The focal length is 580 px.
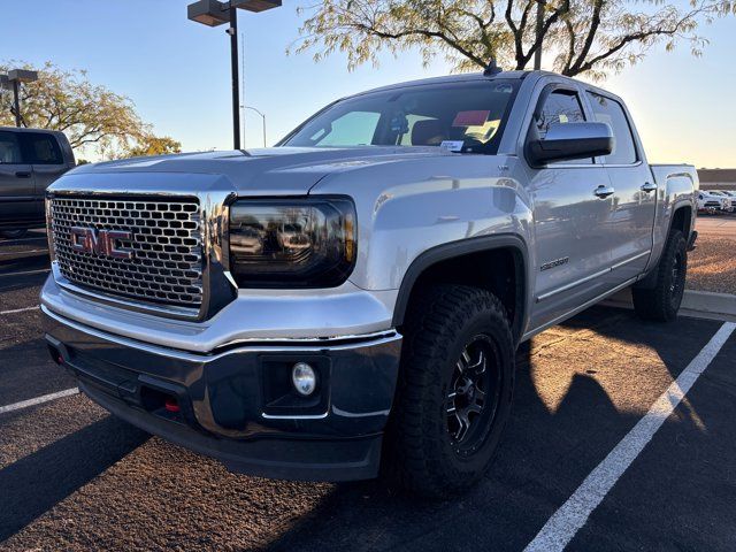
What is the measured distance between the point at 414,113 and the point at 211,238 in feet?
6.47

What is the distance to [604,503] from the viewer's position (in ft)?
8.07

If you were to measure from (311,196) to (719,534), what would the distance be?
2.03 metres

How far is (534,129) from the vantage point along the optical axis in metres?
3.10

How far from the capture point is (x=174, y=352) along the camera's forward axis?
1957 mm

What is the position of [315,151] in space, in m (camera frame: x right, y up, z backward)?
(-0.22, 0.53, -2.48)

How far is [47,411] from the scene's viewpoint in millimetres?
3438

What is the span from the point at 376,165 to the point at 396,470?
47.0 inches

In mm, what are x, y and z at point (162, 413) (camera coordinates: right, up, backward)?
(-743, -497, -2104)

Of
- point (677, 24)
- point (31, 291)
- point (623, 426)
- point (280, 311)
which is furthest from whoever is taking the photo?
point (677, 24)

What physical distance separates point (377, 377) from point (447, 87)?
2.22m

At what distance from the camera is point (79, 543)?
2.20 metres

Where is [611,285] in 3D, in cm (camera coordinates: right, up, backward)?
(178, -7, -425)

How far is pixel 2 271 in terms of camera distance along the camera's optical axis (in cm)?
870

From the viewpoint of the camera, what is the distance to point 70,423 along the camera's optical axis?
10.7ft

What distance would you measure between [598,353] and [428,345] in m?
2.96

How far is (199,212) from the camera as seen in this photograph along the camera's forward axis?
6.30 feet

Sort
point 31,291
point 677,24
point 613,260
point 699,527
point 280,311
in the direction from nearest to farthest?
point 280,311 → point 699,527 → point 613,260 → point 31,291 → point 677,24

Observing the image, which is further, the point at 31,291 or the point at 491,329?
the point at 31,291

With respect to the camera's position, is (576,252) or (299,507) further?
(576,252)

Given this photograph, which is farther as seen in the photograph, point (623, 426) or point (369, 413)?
point (623, 426)

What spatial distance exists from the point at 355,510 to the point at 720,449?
1.94 metres

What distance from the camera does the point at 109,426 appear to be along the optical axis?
10.6 feet
